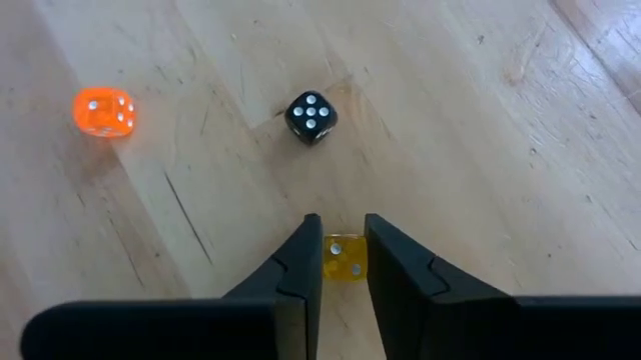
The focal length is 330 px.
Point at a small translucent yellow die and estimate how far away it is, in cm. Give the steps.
Location: (346, 256)
Edge pixels: (345, 234), (345, 281)
Size in the image = 281 - 234 = 47 px
True size ≈ 1.5 cm
Distance from the camera = focal length · true size / size in the image = 330 · 1.5 / 47 = 10.5 cm
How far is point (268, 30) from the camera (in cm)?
12.7
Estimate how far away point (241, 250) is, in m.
0.11
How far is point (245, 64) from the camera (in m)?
0.12
